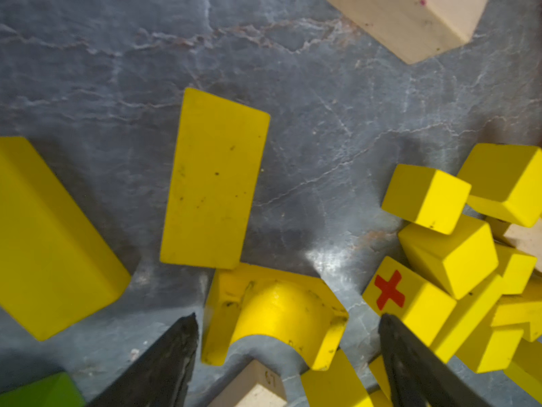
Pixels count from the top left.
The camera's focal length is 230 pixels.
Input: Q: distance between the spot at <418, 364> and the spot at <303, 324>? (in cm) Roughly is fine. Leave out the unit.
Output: 5
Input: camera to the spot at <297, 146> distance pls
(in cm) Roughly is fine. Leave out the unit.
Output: 11
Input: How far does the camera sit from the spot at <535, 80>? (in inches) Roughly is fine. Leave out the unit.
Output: 5
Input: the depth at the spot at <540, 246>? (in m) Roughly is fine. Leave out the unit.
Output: 0.14
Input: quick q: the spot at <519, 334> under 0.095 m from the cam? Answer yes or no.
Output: No.
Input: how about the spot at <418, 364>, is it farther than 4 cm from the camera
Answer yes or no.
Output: Yes.
